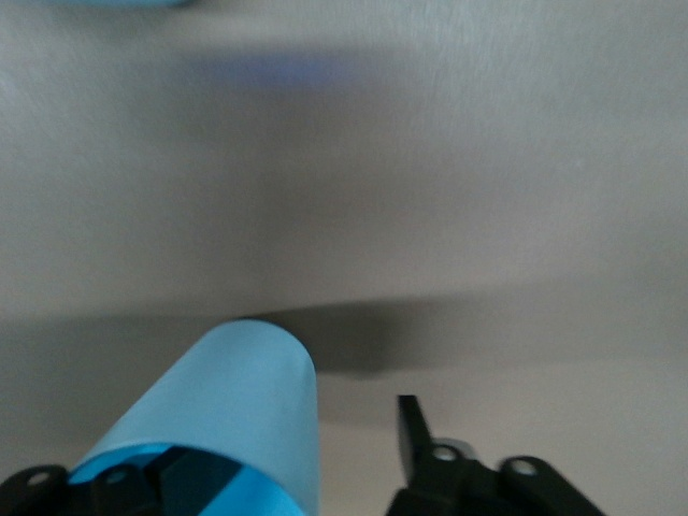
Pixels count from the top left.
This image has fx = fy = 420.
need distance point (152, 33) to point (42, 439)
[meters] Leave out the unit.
0.210
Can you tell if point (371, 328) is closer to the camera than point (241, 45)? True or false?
False
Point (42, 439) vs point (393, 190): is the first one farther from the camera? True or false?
True
